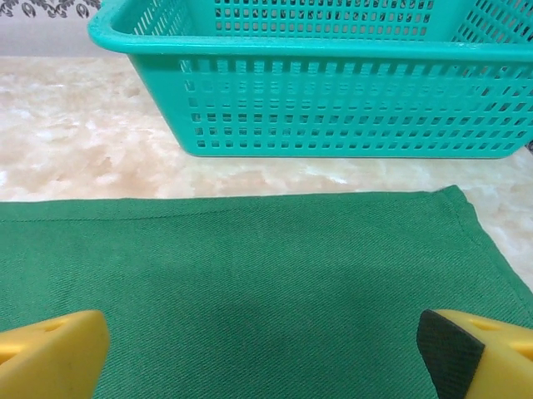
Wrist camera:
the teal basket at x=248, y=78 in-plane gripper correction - left by 11 mm and up by 54 mm
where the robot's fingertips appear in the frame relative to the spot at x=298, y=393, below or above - above
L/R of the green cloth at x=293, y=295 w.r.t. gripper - right
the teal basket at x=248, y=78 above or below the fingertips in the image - above
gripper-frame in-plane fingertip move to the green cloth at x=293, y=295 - right by 15 mm and down by 57 mm
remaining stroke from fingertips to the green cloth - 77 mm
